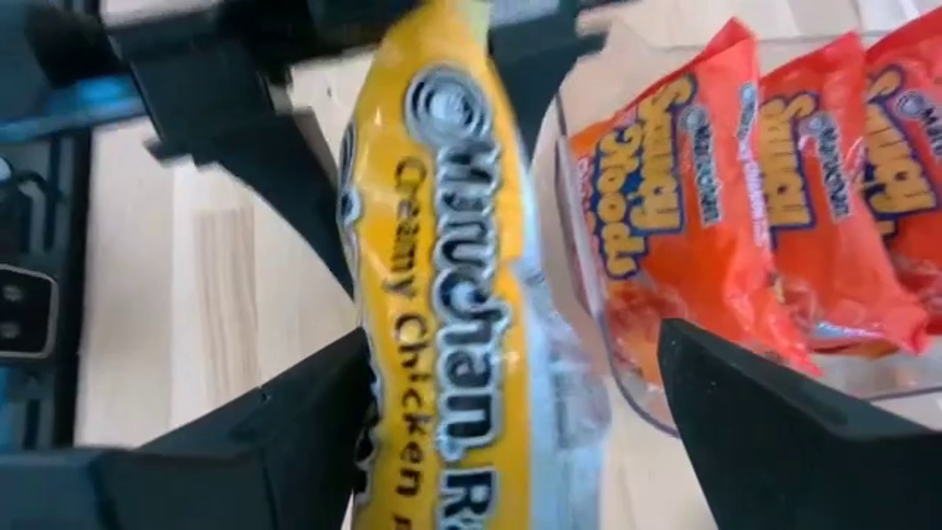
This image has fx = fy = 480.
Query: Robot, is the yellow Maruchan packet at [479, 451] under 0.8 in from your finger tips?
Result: no
